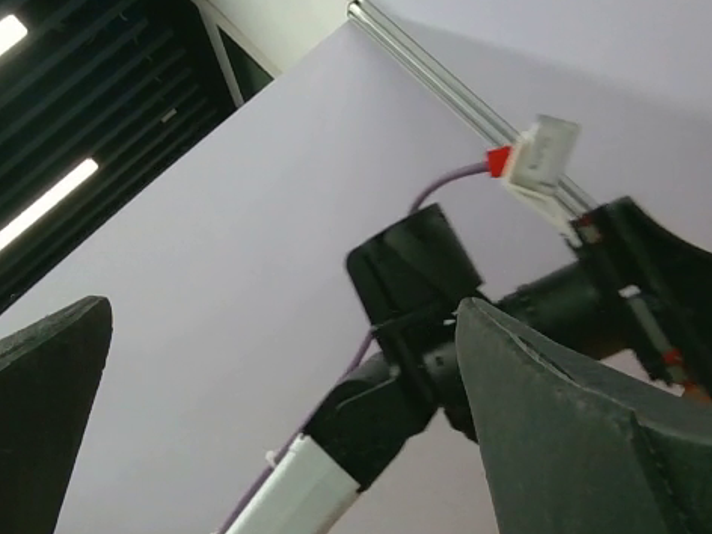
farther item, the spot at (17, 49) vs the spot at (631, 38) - The spot at (17, 49).
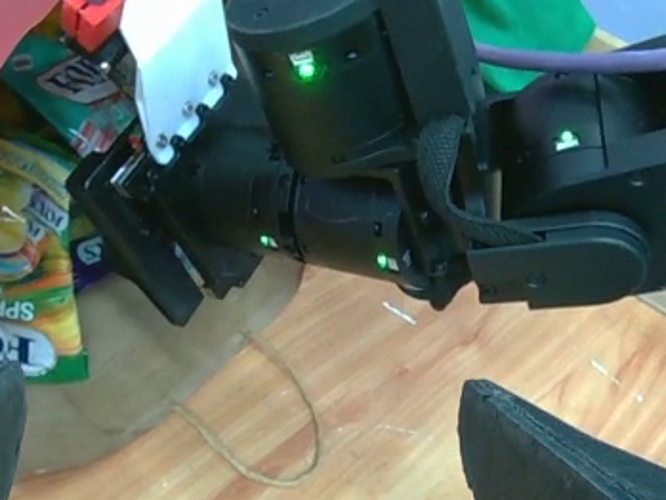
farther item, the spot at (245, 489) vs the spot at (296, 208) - The spot at (245, 489).
